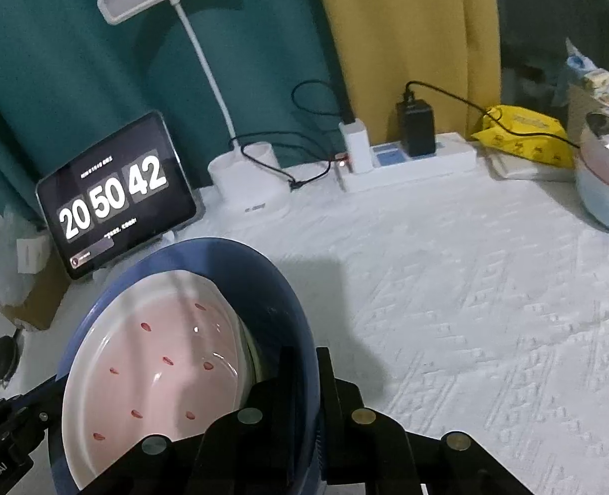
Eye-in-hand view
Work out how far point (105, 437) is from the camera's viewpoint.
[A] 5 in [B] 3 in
[A] 5 in
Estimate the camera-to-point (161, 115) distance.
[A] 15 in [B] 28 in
[A] 15 in
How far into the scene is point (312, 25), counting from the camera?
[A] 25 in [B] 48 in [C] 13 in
[C] 13 in
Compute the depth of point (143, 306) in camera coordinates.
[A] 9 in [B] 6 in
[B] 6 in
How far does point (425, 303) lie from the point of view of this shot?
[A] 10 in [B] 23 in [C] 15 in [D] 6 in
[A] 10 in
